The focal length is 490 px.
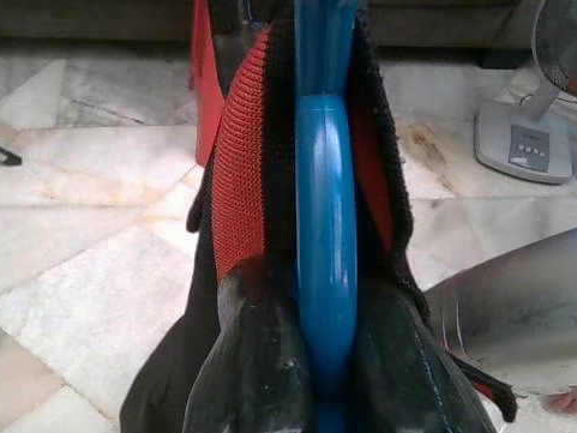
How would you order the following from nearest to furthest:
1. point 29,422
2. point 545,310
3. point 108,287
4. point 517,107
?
point 545,310 < point 29,422 < point 108,287 < point 517,107

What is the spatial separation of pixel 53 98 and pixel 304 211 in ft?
4.382

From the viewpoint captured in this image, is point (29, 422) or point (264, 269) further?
point (29, 422)

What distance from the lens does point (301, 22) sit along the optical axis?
0.226 feet

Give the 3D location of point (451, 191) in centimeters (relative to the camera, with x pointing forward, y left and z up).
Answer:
(123.8, -40.9, 6.2)

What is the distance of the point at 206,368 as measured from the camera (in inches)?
2.71

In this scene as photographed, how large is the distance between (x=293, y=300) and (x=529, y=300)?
1.006 feet

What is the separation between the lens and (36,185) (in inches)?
41.33

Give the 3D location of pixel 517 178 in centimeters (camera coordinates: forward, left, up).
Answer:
(129.8, -60.0, 9.9)

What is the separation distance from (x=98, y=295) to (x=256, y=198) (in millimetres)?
900

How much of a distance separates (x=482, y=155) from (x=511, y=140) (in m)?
0.102

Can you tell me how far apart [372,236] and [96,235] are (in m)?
0.992

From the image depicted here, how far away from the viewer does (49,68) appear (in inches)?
50.92

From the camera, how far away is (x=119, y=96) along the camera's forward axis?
1257 mm

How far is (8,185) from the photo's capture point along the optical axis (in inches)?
41.01

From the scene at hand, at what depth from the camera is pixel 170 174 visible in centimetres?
111.0

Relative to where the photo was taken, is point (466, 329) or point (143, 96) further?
point (143, 96)

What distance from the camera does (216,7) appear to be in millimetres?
179

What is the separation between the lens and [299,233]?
7.2 cm

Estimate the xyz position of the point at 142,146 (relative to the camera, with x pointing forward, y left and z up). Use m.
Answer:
(1.156, 0.352, 0.166)

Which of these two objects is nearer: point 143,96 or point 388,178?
point 388,178

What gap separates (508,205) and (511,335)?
990 mm

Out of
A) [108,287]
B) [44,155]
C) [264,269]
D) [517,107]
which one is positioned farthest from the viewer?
[517,107]
